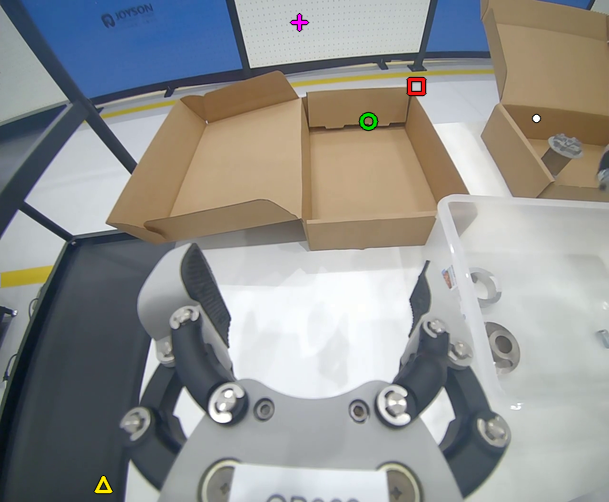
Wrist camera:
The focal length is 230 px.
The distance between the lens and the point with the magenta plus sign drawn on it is forty-six inches.
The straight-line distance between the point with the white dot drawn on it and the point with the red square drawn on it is forty-seven inches.
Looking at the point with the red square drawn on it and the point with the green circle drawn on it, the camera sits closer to the point with the green circle drawn on it.
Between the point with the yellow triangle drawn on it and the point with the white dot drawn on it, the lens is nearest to the point with the yellow triangle drawn on it.
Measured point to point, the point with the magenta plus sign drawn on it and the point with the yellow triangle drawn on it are seventy-four inches apart.
